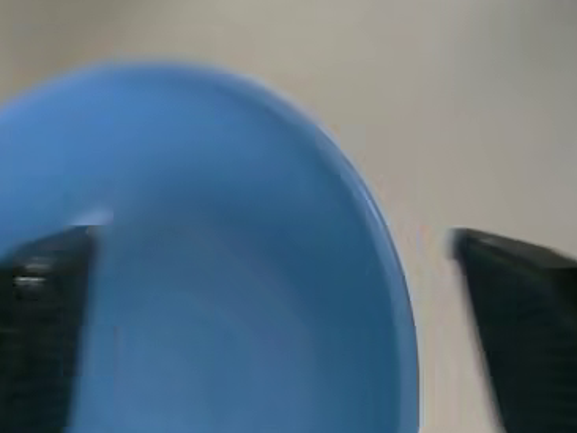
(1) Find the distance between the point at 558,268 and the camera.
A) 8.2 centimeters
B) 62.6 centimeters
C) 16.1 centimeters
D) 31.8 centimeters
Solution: A
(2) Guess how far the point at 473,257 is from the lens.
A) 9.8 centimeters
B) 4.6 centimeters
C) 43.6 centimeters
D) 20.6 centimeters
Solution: A
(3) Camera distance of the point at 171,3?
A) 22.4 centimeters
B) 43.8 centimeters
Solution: A
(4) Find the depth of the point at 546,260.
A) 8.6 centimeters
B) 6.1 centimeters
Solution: A
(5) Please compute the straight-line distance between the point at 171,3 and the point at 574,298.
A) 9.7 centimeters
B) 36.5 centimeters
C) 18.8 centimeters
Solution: C
